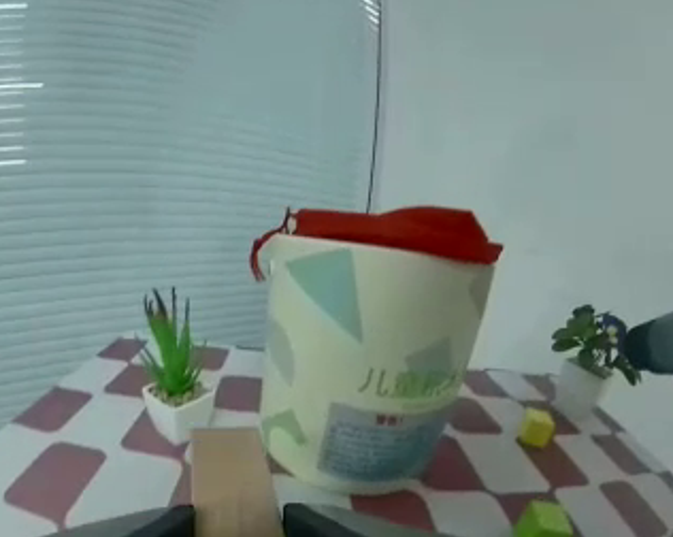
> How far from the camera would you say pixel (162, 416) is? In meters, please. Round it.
About 0.22 meters.
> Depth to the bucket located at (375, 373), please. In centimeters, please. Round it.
About 20 centimeters.
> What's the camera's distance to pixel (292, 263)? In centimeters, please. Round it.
About 22 centimeters.
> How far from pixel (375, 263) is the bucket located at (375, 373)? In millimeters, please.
About 70 millimeters.
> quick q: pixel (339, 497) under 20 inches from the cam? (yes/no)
Yes.
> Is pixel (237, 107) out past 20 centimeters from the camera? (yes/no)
Yes.
